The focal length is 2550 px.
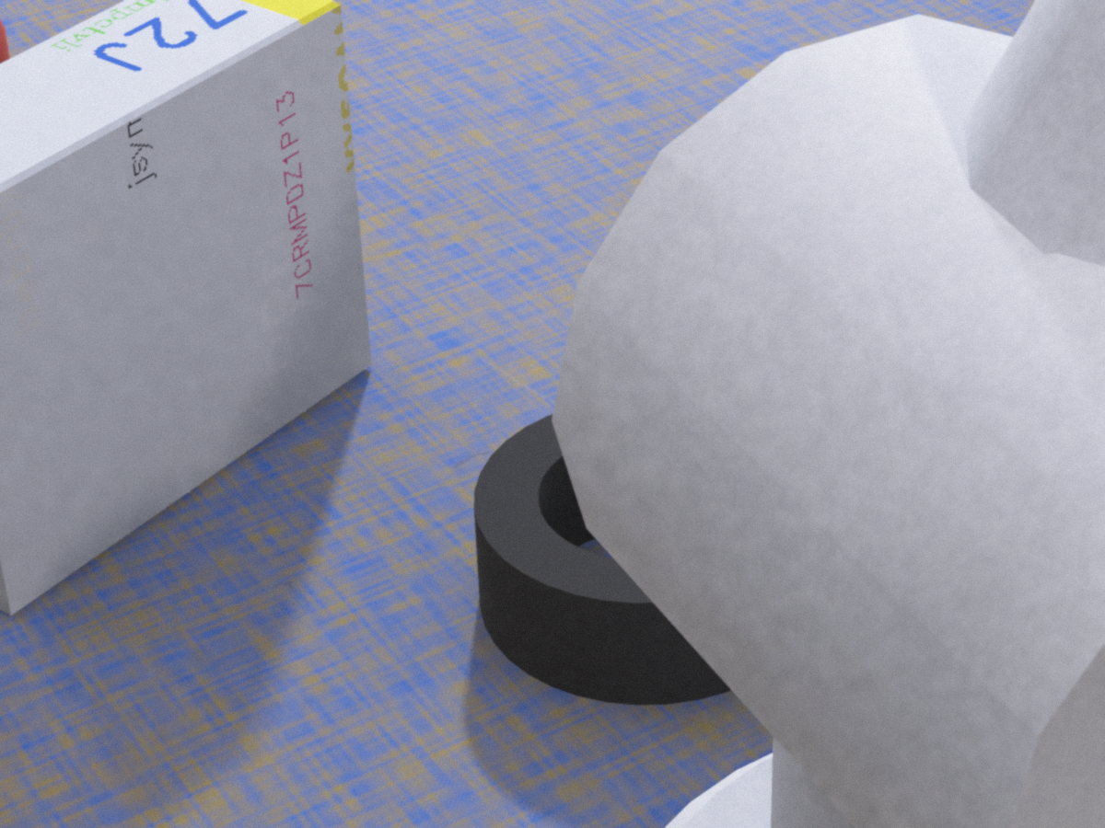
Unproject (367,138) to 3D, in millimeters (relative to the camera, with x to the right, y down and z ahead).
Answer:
(-37, -55, 510)

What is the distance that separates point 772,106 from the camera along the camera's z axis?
0.244 m

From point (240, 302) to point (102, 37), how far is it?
0.154 feet

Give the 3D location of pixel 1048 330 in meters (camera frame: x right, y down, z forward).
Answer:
(0.041, -0.007, 0.211)

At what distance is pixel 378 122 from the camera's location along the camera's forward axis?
1.691ft

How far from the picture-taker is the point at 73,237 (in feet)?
1.218

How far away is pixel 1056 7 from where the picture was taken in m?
0.226

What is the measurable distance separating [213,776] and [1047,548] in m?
0.185

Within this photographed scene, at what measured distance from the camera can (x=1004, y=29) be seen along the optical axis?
541 mm

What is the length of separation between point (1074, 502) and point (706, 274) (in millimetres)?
51

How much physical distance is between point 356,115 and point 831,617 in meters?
0.317

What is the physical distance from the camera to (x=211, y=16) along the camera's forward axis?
399 millimetres

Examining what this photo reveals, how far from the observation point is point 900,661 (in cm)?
21.0

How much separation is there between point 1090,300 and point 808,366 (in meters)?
0.026

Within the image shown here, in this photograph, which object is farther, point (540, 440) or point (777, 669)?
point (540, 440)

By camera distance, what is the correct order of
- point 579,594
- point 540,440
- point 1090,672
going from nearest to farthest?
point 1090,672, point 579,594, point 540,440

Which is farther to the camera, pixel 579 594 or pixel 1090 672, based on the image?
pixel 579 594

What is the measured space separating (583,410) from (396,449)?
0.172 m

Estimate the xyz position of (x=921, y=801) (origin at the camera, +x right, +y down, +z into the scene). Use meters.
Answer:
(0.030, 0.032, 0.209)

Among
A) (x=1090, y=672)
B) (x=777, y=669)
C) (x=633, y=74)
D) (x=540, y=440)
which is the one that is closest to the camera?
(x=1090, y=672)

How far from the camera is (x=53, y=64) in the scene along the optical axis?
38.7 cm

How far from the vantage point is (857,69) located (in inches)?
9.63

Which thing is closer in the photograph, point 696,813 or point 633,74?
point 696,813
